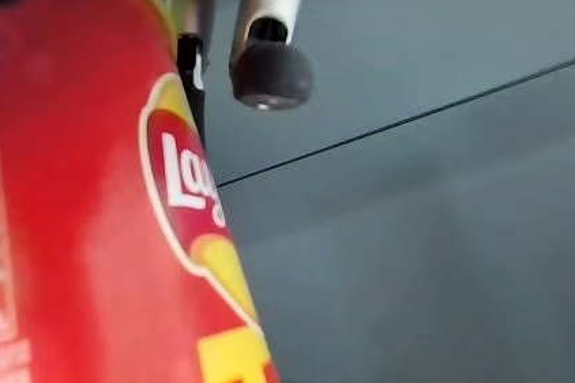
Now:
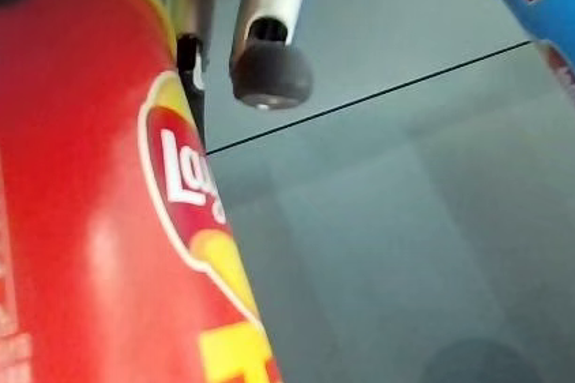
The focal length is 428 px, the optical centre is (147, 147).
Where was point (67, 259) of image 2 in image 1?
moved
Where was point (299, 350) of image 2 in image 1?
[464, 349]
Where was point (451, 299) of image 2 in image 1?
out of view
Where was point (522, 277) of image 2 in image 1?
out of view
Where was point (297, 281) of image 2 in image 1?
[465, 277]
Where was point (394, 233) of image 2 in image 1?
out of view
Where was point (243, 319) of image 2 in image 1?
on the gripper
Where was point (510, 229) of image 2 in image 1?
out of view
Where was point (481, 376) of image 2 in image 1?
out of view
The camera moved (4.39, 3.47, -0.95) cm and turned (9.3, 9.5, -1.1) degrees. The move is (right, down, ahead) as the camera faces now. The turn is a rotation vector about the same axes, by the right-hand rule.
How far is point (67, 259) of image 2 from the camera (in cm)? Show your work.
In image 1: it moved, so can't triangulate
Depth ~ 6.2 cm
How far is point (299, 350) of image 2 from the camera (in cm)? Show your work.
In image 1: (464, 349)
Lens distortion: small
Without the rotation = (464, 349) rotated by (-9.3, -9.5, 1.1) degrees = (383, 420)
Shift in x = 383 - 299 = 84 px
Pixels from centre = 383 - 147 = 236 px
Depth = (focal length * move right - pixels from centre * move ahead) / shift = (428 * 4.39 - 236 * (-0.95)) / 84 = (1878.92 - (-224.2)) / 84 = 2103.12 / 84 = 25.0 cm
